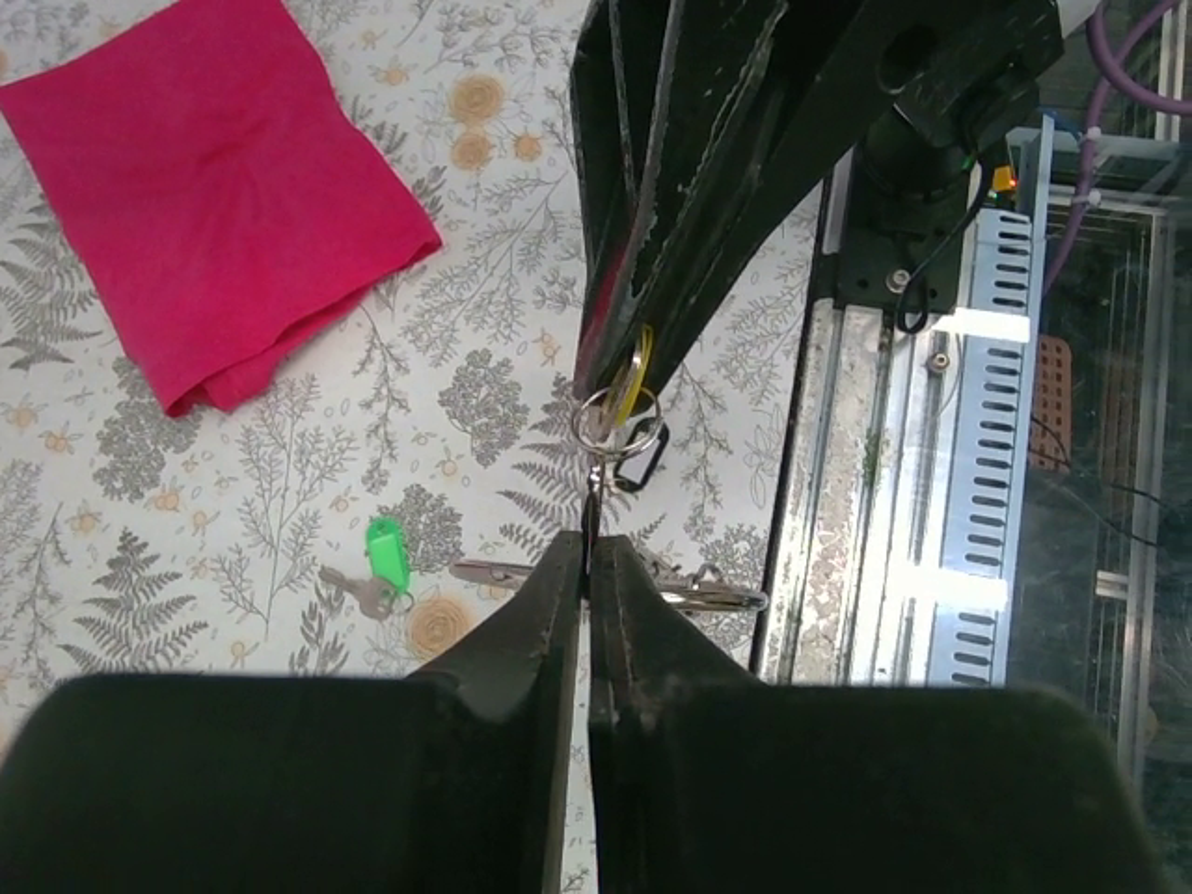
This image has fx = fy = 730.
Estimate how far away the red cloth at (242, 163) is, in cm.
49.9
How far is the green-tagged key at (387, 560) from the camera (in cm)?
45.1
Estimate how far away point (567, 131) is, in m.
0.487
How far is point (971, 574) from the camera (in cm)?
40.0
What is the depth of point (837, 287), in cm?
43.8
